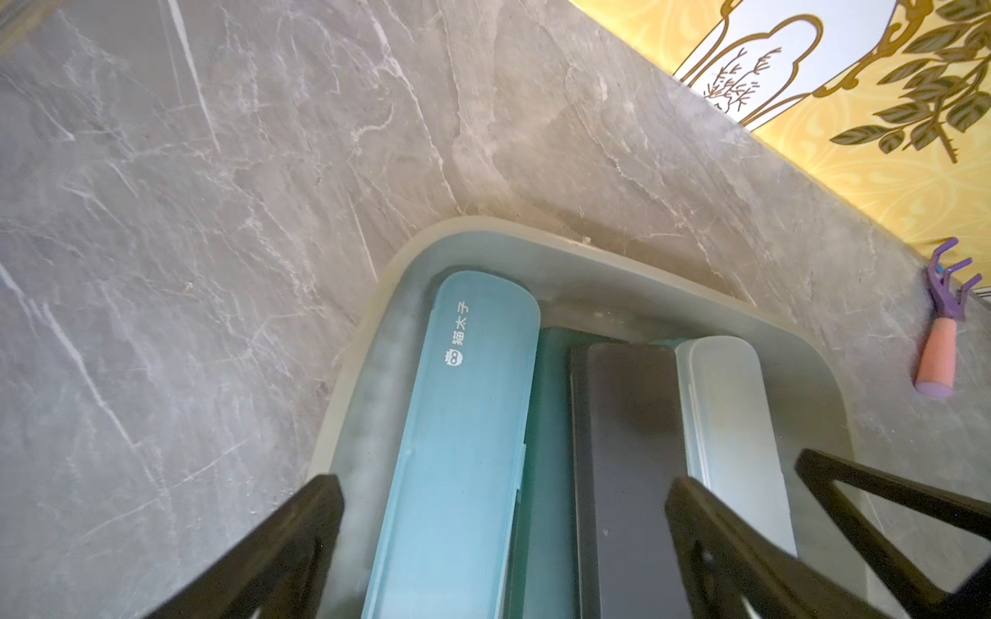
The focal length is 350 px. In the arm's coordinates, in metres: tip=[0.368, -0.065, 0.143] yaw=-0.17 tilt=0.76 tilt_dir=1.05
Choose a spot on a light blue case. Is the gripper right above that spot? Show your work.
Light blue case: pixel (438, 570)
Spot straight below the gripper: (436, 440)
Offset right in the picture ~ 0.004 m
Offset up in the picture ~ -0.064 m
Picture right, in the arm's axes = (cos(yaw), sin(yaw)) = (cos(-0.17), sin(-0.17)) = (0.986, -0.169)
Picture up, in the arm's axes = (-sin(yaw), cos(yaw)) = (0.169, 0.986)
Move = offset right * picture right + offset up * picture up = 0.004 * (0.986, -0.169) + (-0.064) * (0.169, 0.986) = (-0.007, -0.064) m
New position = tip + move = (0.368, -0.065) + (-0.007, -0.064) = (0.361, -0.129) m
Distance to move = sqrt((-0.007)**2 + (-0.064)**2) = 0.064 m
Lined up (within 0.02 m)? 0.064 >= 0.02, so no
